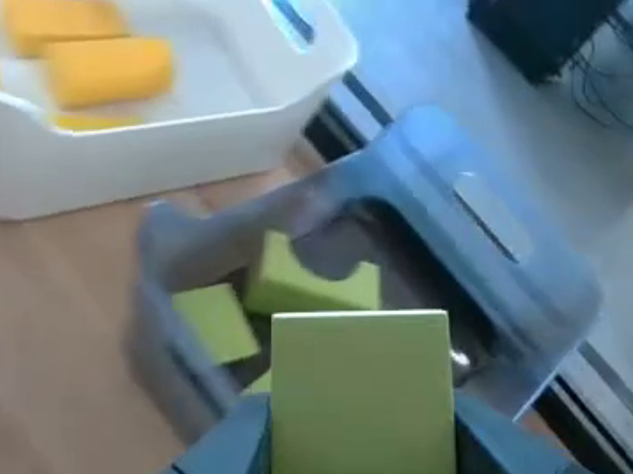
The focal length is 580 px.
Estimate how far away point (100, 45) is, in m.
0.292
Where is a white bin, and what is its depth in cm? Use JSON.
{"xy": [34, 169], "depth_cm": 23.1}
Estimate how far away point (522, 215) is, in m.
0.292
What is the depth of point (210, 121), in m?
0.260
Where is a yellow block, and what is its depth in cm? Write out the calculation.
Location: (101, 70)
Edge pixels: (48, 77), (172, 66)
Apparent size = √((172 − 48)² + (77 − 66)²) = 124 px
True size ≈ 6.3 cm
Distance from the camera = focal length × true size ÷ apparent size = 580 × 6.3 ÷ 124 = 29.5 cm
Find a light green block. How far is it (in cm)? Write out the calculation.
Location: (208, 308)
Edge pixels: (200, 289), (232, 361)
Apparent size = √((232 − 200)² + (361 − 289)²) = 79 px
True size ≈ 3.5 cm
Distance from the camera = focal length × true size ÷ apparent size = 580 × 3.5 ÷ 79 = 25.7 cm
